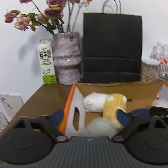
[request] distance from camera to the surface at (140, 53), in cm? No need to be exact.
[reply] Somewhere near 35 cm.
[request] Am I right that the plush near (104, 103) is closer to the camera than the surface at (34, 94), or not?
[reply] yes
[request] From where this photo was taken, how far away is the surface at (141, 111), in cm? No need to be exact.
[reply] Its depth is about 21 cm.
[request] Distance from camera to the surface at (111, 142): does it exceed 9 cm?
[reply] no
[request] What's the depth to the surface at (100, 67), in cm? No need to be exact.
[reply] That's 41 cm.
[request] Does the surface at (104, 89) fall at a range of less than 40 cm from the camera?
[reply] yes
